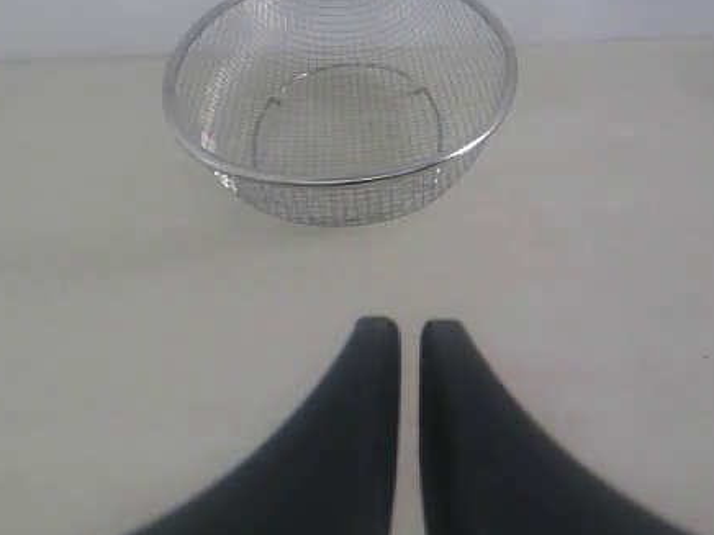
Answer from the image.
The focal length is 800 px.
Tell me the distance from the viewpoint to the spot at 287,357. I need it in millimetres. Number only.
392

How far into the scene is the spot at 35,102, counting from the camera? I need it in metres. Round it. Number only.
0.64

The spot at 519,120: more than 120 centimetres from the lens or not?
No.

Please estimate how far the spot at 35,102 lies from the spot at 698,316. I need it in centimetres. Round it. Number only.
51

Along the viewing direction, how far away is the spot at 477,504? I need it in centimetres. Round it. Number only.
7

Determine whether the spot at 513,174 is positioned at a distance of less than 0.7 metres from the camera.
Yes.

